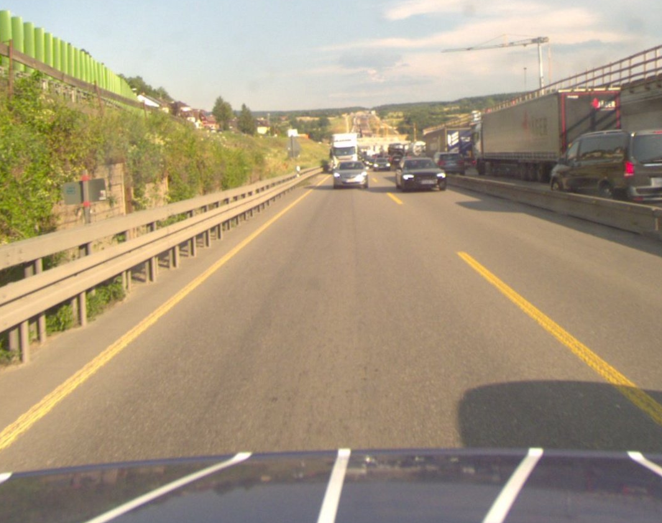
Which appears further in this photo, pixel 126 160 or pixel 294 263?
pixel 126 160

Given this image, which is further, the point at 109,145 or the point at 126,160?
the point at 126,160

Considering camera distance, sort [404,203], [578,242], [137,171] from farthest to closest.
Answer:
1. [404,203]
2. [137,171]
3. [578,242]

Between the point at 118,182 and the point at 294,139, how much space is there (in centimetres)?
2559

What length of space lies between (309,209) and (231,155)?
222 inches

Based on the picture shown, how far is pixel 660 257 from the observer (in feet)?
28.0

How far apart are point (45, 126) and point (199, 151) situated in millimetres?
9201

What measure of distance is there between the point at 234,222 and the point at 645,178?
9247mm

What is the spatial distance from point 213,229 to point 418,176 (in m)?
15.4

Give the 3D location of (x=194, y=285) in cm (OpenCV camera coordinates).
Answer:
(-188, 27, 805)

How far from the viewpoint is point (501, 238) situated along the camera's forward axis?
1095cm

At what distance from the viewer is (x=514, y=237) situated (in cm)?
1089

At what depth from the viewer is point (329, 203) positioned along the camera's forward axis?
20902mm

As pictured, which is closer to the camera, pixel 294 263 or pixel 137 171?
pixel 294 263

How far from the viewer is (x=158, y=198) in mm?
12534

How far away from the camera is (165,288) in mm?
7891

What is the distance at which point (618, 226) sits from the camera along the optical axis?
10525 mm

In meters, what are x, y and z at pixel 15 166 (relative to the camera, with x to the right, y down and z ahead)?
(-3.84, -1.18, 6.91)

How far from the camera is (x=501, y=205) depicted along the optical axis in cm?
1705

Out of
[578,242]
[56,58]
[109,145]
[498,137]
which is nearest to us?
[109,145]

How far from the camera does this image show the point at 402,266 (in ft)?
28.1

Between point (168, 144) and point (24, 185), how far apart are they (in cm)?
559

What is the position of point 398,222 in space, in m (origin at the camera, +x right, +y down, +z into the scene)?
(1.67, -0.99, 13.77)
